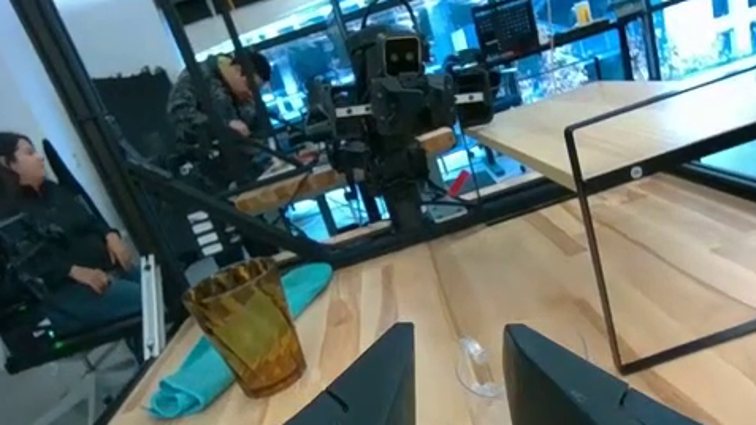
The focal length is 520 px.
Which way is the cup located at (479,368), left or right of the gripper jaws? right
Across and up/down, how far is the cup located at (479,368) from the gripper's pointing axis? right 3.6 cm; down 18.1 cm
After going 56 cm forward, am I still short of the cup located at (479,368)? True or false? false
